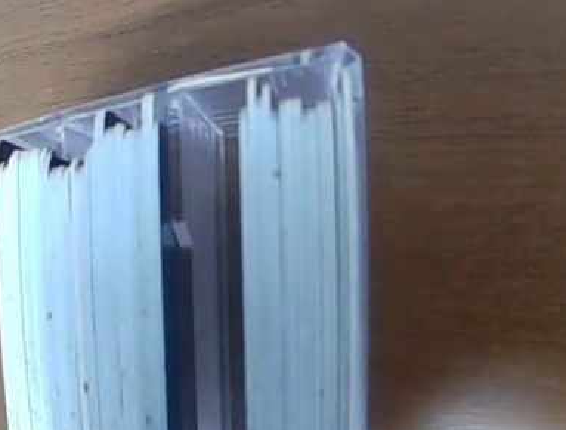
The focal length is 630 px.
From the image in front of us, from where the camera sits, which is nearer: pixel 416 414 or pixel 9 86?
pixel 416 414

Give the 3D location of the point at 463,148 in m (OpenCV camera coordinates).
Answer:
(0.041, -0.015, 0.138)

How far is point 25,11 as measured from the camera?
196 millimetres

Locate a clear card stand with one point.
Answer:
[209, 256]

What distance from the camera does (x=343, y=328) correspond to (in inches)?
3.22

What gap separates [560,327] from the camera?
0.421 ft

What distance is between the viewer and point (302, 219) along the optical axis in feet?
0.28

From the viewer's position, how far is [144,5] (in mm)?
175

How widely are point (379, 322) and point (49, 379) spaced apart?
0.254ft

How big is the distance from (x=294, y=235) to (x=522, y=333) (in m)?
0.07

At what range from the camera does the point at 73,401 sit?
10.1 cm

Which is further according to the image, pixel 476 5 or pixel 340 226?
pixel 476 5

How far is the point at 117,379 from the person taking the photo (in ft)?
0.32

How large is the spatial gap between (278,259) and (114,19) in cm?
12.6

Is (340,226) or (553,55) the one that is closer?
(340,226)

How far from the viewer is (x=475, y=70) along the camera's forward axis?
137mm

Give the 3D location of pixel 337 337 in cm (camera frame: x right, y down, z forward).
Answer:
(0.7, 1.6, 8.2)

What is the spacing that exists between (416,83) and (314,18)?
3.2cm
